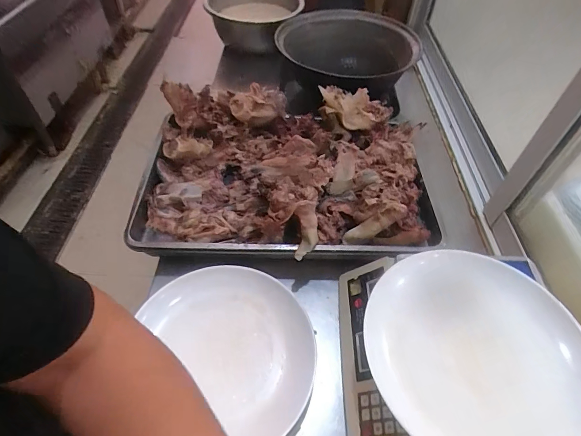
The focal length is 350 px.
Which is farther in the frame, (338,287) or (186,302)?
(338,287)

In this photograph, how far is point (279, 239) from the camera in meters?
0.635

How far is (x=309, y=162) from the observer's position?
673mm

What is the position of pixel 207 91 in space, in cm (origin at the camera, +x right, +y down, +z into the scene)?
(-18.0, -27.3, 75.8)

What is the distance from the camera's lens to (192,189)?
69.0 centimetres

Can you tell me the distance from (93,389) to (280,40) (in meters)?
0.934

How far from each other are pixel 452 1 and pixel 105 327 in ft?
4.409

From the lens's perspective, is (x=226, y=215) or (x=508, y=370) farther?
(x=226, y=215)

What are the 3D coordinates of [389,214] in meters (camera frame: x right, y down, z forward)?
(0.177, -0.007, 0.625)

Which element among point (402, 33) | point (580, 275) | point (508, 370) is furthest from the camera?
point (402, 33)

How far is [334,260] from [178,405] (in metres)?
0.431

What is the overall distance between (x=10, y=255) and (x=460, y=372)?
501 millimetres

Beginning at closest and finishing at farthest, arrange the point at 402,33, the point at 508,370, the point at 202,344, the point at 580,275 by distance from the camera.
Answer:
the point at 508,370 → the point at 202,344 → the point at 580,275 → the point at 402,33

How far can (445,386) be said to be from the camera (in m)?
0.433

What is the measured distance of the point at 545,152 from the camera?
1.908ft

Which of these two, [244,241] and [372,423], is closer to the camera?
[372,423]

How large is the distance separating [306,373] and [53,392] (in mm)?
338

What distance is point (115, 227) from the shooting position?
5.889ft

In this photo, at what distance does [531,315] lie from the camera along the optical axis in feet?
1.532

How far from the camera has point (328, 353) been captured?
0.592 meters

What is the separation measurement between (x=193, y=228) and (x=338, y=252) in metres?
0.271

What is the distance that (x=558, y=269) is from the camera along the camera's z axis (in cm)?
65.5

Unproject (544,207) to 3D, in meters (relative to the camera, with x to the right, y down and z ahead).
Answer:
(0.466, -0.019, 0.643)
